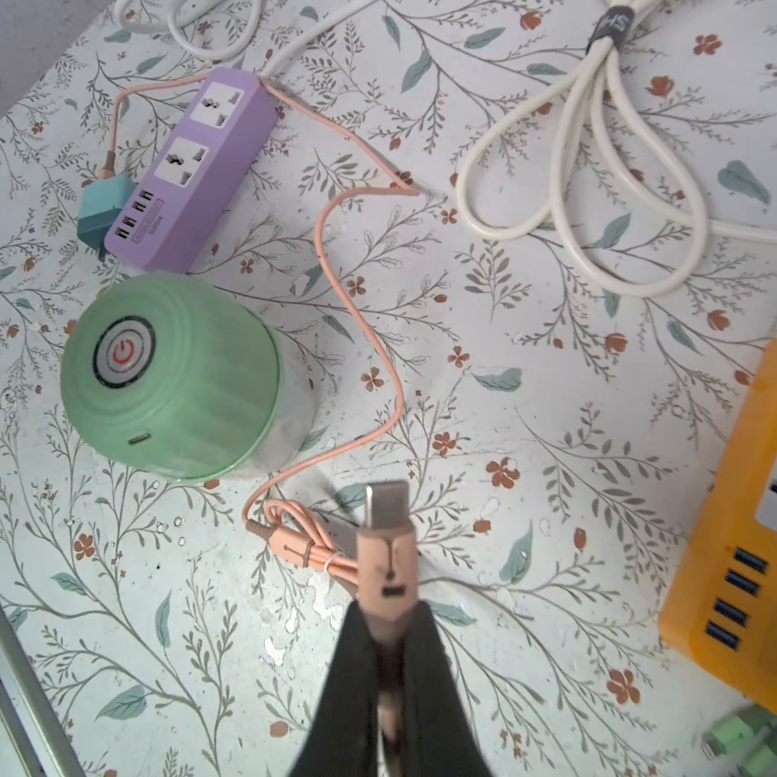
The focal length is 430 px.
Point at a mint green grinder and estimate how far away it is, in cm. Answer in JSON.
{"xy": [184, 386], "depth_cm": 17.1}
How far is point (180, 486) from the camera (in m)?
0.283
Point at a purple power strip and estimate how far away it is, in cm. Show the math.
Pixel: (168, 219)
Opposite edges: (139, 266), (258, 78)
Apparent size = sqrt((258 - 139)^2 + (266 - 78)^2) = 222 px
Real size ≈ 15.7 cm
Depth = focal length * real size / apparent size = 430 * 15.7 / 222 = 30.4 cm
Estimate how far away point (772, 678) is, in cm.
17.1
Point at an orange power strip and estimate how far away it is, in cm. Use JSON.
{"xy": [759, 610], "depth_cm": 17.8}
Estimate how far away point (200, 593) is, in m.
0.262
